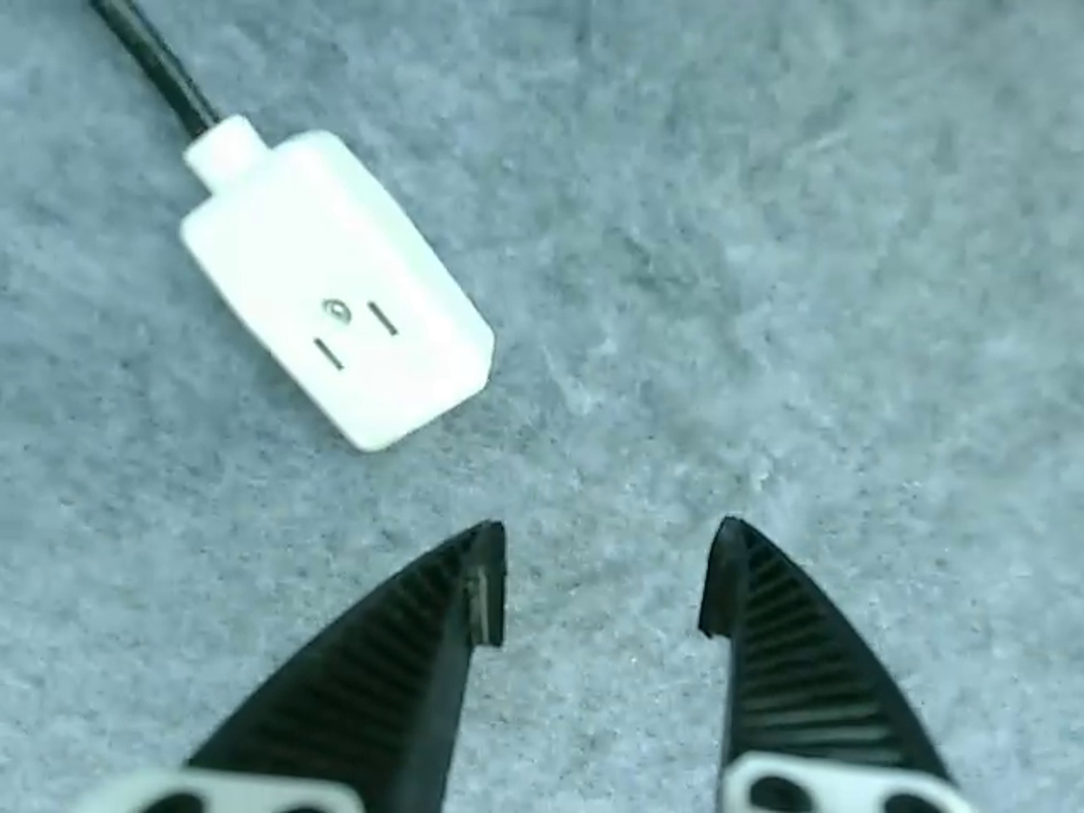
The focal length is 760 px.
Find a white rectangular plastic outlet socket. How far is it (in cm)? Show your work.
Position in the image: (314, 254)
Endpoints: (216, 128), (437, 415)
Span in pixels = √((437 − 216)² + (415 − 128)²) = 362 px
Actual span ≈ 5.6 cm
Depth = focal length × actual span / span in pixels = 760 × 5.6 / 362 = 11.8 cm
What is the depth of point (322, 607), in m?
0.176
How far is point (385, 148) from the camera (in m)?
0.131
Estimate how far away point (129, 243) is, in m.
0.138
